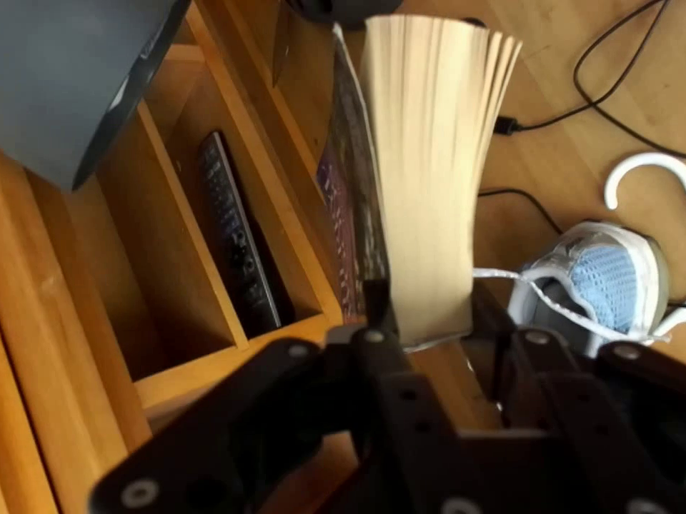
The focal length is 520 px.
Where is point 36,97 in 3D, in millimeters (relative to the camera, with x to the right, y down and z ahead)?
(-131, -68, 220)

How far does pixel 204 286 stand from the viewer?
15.66 inches

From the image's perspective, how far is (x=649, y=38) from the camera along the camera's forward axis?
366mm

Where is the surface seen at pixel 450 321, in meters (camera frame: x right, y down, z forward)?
(0.031, 0.019, 0.155)

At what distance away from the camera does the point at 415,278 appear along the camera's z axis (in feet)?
0.50

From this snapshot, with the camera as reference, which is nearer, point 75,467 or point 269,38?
point 75,467

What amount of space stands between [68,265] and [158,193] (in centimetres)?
15.6

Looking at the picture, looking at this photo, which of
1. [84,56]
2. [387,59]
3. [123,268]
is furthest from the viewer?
[123,268]

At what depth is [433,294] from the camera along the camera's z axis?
0.15 metres

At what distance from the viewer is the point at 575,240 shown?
36.1cm

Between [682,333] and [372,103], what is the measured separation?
0.36 meters

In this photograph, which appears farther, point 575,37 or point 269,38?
point 269,38

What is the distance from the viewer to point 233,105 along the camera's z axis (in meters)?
0.48

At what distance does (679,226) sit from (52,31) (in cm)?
40.0

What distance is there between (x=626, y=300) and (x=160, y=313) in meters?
0.38

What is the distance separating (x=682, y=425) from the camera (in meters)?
0.11

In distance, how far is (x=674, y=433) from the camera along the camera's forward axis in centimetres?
11.1
